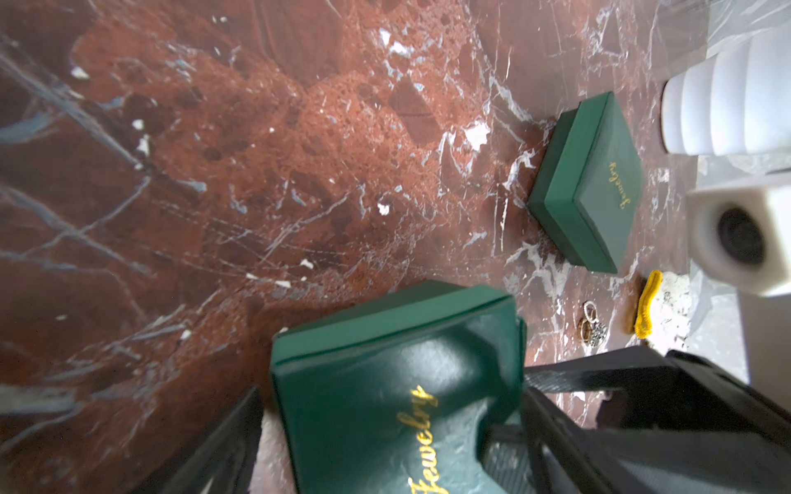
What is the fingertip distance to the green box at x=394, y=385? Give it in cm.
1.2
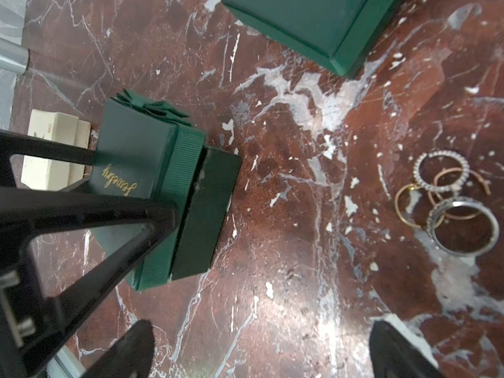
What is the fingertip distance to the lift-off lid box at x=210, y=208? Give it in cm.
8.7
